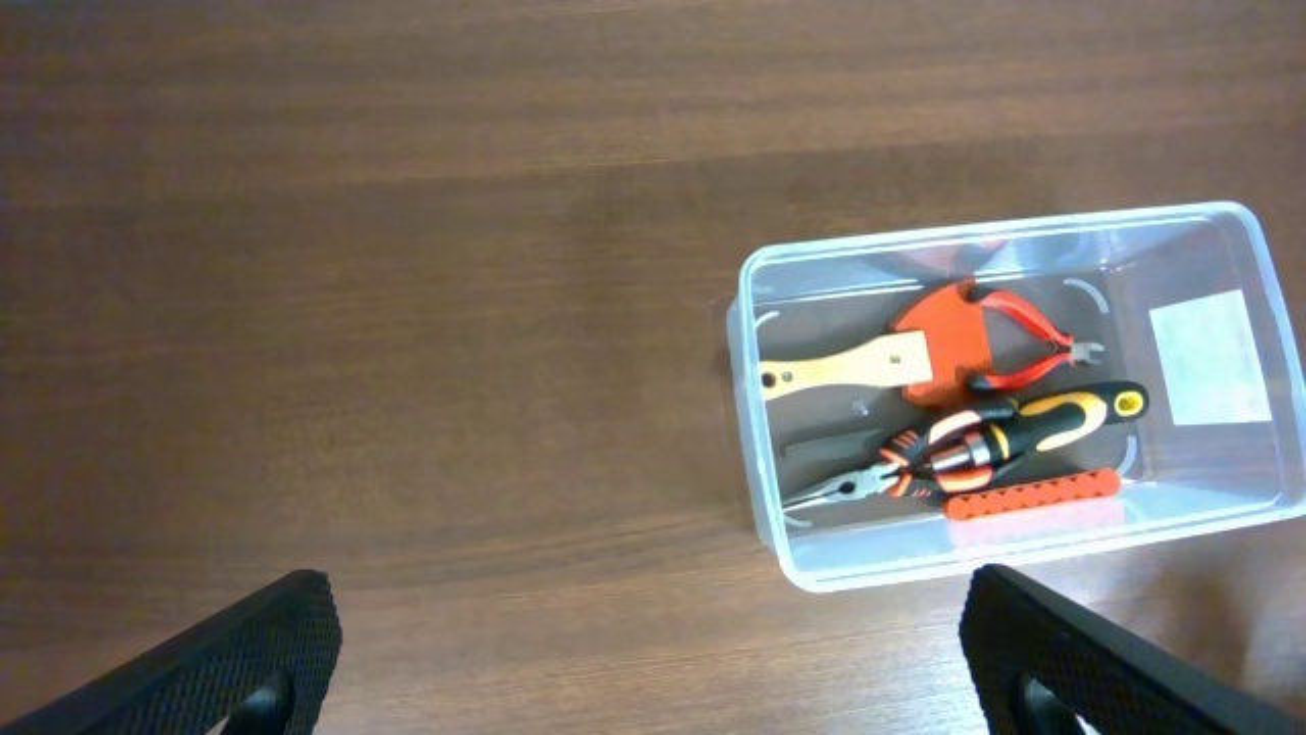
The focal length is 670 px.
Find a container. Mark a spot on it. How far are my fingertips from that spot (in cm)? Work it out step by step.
Where the fingertips would meet: pixel (650, 605), depth ≈ 9.5 cm
Container: pixel (1149, 278), depth ≈ 45.3 cm
Forward = object depth - fingertip depth = 45.3 - 9.5 = 35.8 cm
Right of the fingertips ≈ 34.2 cm
Down from the fingertips ≈ -9.8 cm
Distance = √(forward² + right² + down²) = √(35.8² + 34.2² + (-9.8)²) = 50.5 cm
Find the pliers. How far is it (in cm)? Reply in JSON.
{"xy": [1076, 354], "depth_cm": 46.5}
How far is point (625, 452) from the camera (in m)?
0.441
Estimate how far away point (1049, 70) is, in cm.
50.2
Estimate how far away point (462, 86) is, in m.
0.466
